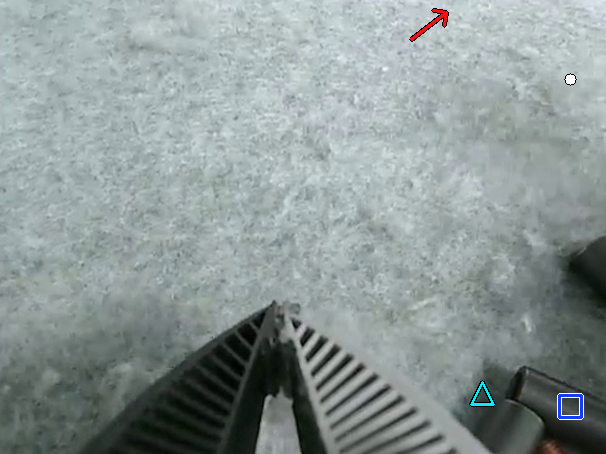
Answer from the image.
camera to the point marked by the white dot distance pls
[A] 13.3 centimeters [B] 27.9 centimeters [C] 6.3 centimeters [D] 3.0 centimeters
[B] 27.9 centimeters
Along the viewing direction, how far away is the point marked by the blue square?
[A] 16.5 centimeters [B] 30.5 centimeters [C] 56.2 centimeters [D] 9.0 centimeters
[A] 16.5 centimeters
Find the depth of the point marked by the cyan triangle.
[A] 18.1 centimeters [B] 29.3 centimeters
[A] 18.1 centimeters
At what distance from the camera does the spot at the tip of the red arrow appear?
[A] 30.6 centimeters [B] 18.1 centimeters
[A] 30.6 centimeters
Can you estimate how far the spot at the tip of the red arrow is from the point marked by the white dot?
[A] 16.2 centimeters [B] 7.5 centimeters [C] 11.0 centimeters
[B] 7.5 centimeters
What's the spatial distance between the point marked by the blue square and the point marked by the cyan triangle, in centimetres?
2.7 centimeters.
